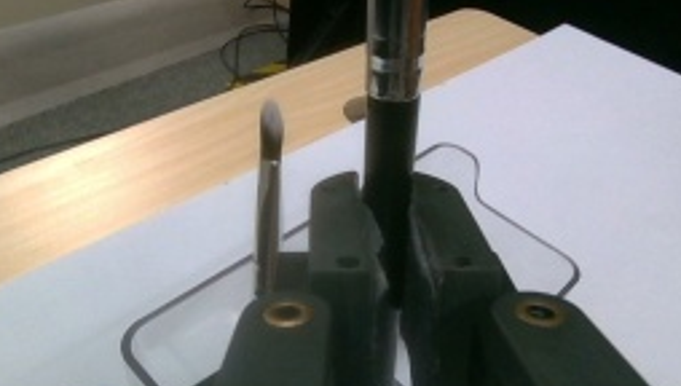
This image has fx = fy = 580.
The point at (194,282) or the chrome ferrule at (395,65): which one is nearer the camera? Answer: The chrome ferrule at (395,65)
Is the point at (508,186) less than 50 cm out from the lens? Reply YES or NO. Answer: YES
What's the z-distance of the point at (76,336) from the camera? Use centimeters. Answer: 24 cm
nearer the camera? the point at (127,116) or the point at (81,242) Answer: The point at (81,242)
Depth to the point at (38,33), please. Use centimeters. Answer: 168 cm
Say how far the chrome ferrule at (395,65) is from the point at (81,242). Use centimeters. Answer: 27 cm
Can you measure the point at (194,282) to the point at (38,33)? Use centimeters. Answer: 172 cm
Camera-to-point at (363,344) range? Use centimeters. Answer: 8 cm
